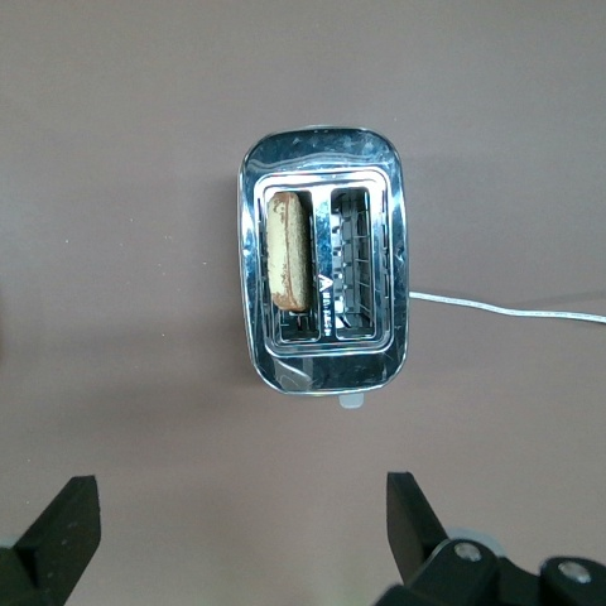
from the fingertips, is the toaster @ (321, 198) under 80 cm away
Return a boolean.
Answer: True
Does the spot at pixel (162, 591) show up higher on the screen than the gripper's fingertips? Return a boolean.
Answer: False
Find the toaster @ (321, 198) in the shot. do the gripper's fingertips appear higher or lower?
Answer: Lower
